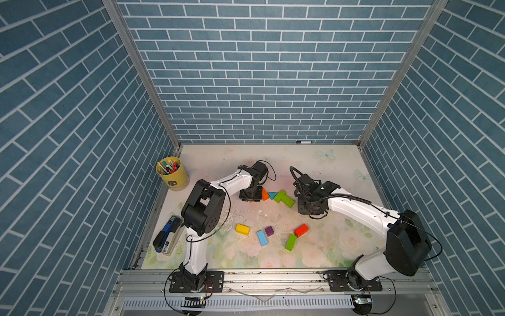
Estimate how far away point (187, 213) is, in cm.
54.1
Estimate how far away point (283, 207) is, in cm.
96.6
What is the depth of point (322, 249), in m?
0.836
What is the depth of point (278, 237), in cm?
86.7
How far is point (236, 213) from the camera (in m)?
0.937
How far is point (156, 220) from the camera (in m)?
0.925
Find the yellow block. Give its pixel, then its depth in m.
(244, 230), 0.871 m
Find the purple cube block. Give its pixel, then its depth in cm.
(269, 231), 86.5 cm
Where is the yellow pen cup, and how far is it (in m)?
(170, 169), 0.982 m
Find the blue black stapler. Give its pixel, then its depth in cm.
(165, 241), 81.3 cm
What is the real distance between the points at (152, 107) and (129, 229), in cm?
60.3
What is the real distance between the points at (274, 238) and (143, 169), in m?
0.694
